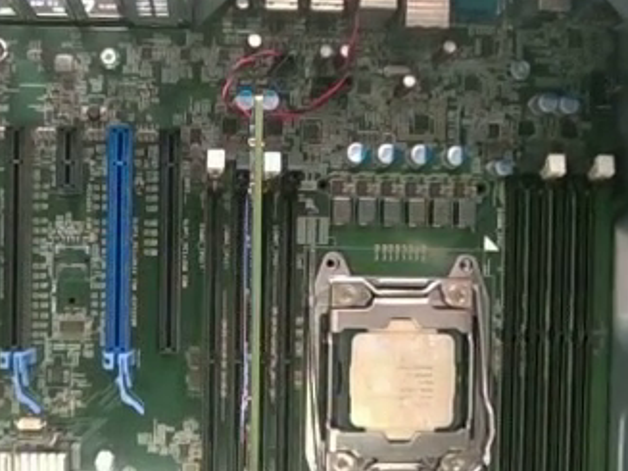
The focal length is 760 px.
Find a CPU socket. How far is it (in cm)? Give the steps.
Pixel: (398, 360)
Opposite edges: (308, 376), (486, 376)
Size in pixels = 486 - 308 = 178 px
Actual size ≈ 7.4 cm
Depth = focal length * actual size / size in pixels = 760 * 7.4 / 178 = 31.6 cm
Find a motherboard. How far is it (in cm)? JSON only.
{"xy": [150, 279], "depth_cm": 31.0}
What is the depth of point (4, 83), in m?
0.308
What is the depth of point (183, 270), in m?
0.311
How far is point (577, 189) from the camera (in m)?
0.312
